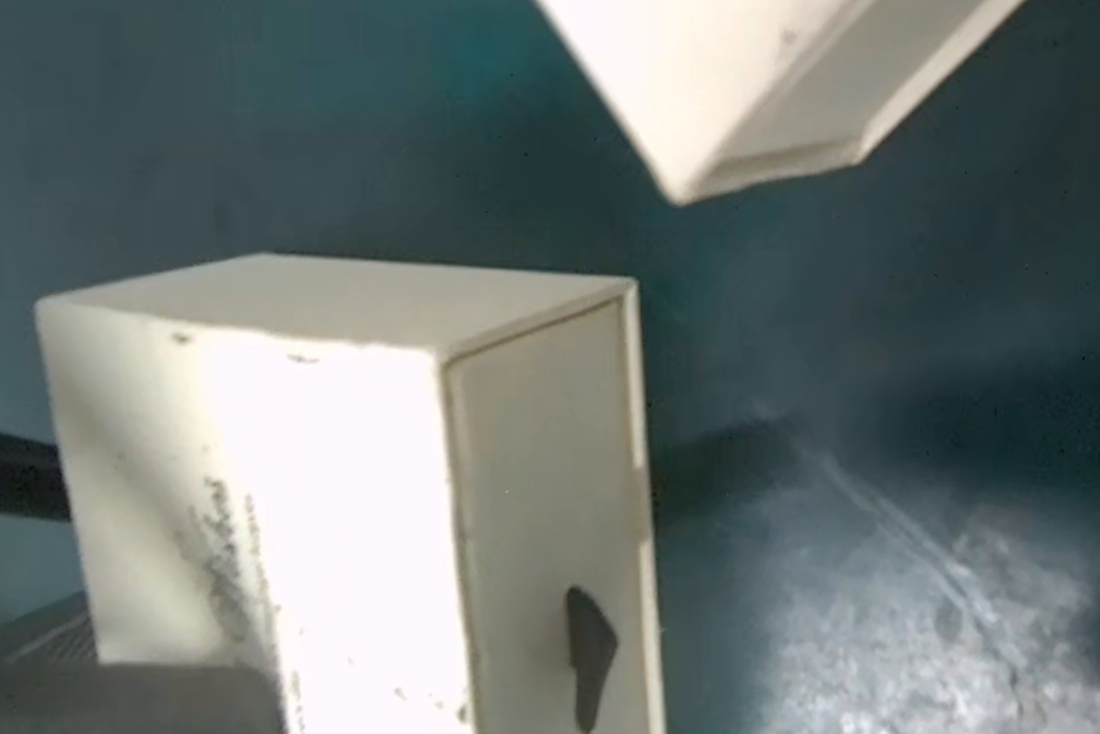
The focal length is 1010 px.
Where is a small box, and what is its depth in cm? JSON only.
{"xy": [350, 442], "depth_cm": 11.2}
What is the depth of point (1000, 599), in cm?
11.6
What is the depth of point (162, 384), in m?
0.130
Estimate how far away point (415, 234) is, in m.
0.154
